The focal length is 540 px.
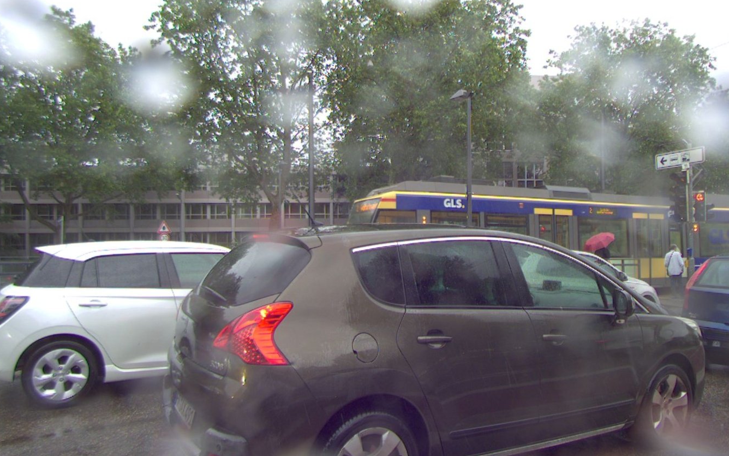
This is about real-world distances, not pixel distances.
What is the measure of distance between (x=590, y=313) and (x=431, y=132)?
2865 centimetres

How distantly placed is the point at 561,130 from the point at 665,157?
3173 cm

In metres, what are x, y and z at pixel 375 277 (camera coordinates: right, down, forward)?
(0.06, 0.26, 2.92)

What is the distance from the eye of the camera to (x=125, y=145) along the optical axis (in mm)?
49407

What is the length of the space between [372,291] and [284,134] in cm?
3483

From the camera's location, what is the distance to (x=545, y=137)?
52.3 m

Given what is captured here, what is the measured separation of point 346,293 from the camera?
9.02 feet

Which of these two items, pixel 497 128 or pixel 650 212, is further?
pixel 497 128

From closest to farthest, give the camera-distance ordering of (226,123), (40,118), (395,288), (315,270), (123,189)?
(315,270) < (395,288) < (226,123) < (40,118) < (123,189)

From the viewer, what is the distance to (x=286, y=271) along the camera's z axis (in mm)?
2685

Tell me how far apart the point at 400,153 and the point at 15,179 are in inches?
1401

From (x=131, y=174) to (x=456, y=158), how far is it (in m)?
32.2

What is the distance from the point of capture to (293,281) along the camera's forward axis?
2.65m

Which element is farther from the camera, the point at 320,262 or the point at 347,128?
the point at 347,128

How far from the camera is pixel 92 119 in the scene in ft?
169

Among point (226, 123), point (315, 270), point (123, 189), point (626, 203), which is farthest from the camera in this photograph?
point (123, 189)

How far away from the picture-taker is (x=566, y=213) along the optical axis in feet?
54.7

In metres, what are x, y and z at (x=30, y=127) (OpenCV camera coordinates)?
(-26.63, -7.70, 43.49)

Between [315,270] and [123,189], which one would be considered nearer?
[315,270]

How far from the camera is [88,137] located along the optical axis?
4615cm

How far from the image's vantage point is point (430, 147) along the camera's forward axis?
118 ft

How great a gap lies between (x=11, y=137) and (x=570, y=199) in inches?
1741

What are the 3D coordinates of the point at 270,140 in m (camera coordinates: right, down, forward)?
(-6.47, -5.80, 37.26)
